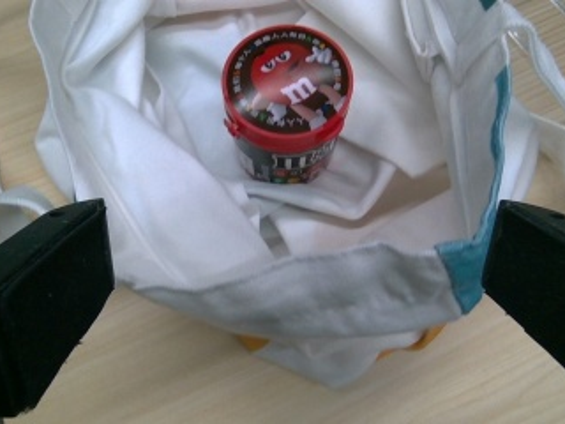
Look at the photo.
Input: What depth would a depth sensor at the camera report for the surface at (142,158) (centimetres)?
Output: approximately 19.1 centimeters
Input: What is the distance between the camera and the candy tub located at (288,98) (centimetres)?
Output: approximately 18.1 centimeters
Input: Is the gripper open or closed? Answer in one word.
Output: Open
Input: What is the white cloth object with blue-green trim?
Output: It is a fabric bag, lying open on the table.
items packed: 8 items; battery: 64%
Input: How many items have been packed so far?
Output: 8 items
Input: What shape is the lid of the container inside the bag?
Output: The lid is round.
